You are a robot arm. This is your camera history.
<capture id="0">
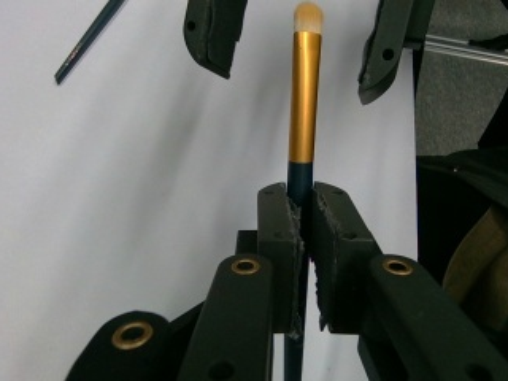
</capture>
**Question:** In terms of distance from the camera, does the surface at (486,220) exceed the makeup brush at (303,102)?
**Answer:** yes

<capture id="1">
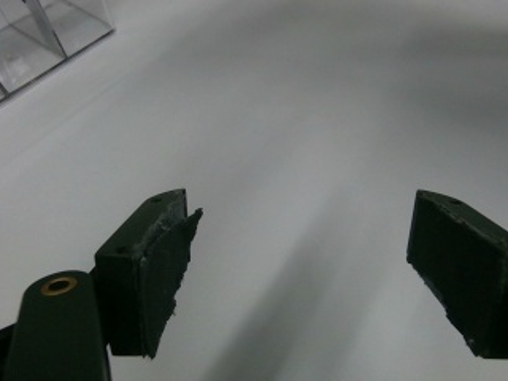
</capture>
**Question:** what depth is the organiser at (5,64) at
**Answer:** 20.2 cm

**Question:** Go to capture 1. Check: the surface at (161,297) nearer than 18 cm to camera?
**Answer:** yes

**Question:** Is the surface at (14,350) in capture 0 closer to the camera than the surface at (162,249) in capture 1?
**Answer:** no

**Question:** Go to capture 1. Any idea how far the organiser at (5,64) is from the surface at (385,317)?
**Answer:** 24.4 cm

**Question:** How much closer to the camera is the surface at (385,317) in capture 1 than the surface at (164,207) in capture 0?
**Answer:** 5.5 cm

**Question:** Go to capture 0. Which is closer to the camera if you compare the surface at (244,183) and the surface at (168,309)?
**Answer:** the surface at (168,309)

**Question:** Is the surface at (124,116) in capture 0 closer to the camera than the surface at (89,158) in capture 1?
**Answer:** no

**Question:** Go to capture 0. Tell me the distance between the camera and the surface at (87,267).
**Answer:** 19.3 cm

